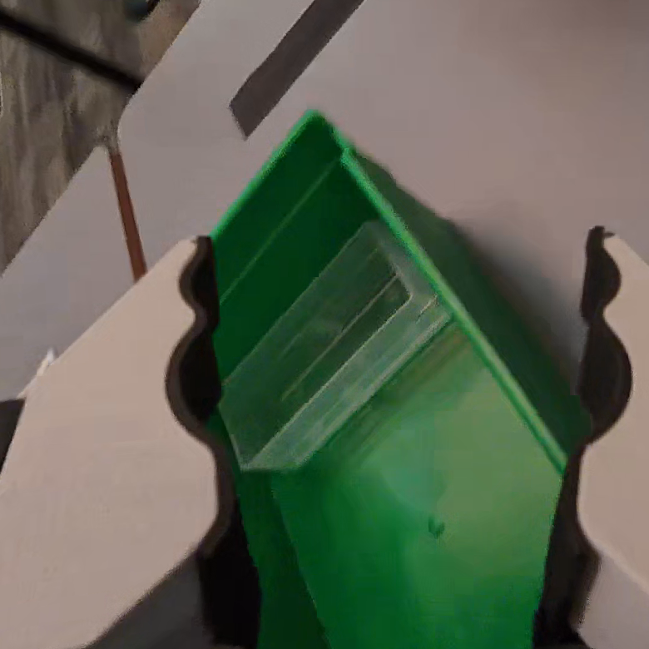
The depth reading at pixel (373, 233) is 34.6 cm.
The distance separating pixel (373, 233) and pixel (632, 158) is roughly 13.1 cm.
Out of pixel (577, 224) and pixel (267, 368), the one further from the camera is pixel (267, 368).
